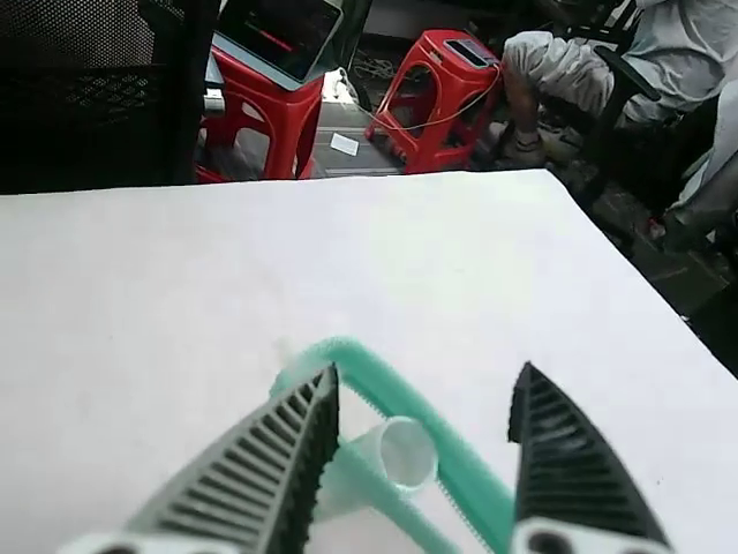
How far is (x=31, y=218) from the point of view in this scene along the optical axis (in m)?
0.402

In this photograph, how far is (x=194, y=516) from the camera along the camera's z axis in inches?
3.28

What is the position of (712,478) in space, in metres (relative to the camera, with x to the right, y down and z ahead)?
(0.301, 0.176, 0.457)

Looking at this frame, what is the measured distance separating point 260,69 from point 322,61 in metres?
0.168

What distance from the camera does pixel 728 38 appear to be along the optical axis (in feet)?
4.679

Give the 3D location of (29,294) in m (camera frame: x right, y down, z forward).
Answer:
(-0.235, 0.011, 0.361)

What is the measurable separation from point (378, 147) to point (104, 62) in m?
1.464

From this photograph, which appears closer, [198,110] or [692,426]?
[692,426]

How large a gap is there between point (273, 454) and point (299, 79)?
1.325m

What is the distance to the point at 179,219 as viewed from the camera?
0.452 m

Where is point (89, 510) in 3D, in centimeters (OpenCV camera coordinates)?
(-15.5, 12.8, 28.9)

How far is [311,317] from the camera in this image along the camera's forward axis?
1.417 ft

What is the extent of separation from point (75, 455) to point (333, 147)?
5.702ft

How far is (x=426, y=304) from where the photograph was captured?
19.24 inches

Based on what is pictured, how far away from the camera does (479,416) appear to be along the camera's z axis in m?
0.422

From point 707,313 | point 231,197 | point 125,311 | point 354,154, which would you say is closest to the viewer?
point 125,311

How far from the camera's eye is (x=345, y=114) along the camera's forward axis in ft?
6.940

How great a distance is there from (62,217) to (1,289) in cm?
7.9

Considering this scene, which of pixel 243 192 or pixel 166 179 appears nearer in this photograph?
pixel 243 192

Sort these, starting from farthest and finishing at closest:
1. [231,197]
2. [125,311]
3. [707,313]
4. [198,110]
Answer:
[707,313] → [198,110] → [231,197] → [125,311]

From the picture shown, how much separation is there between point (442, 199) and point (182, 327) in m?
0.347

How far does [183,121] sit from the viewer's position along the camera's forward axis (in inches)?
29.38
